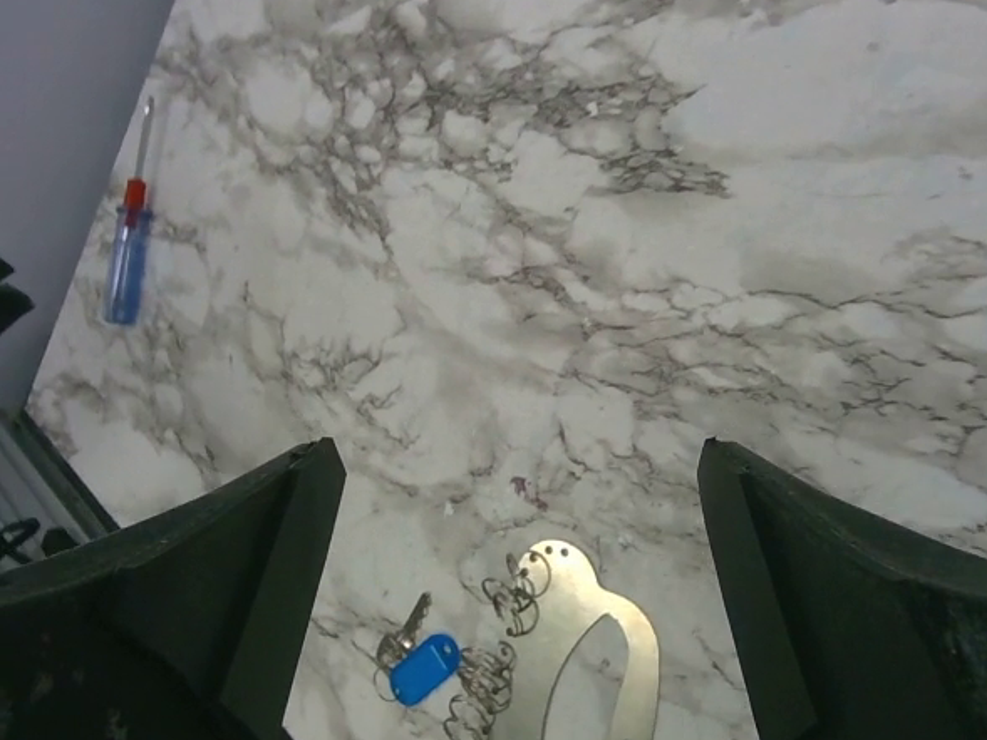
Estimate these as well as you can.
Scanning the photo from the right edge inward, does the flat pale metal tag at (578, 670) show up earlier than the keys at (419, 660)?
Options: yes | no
yes
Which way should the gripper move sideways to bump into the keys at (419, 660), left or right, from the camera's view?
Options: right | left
left
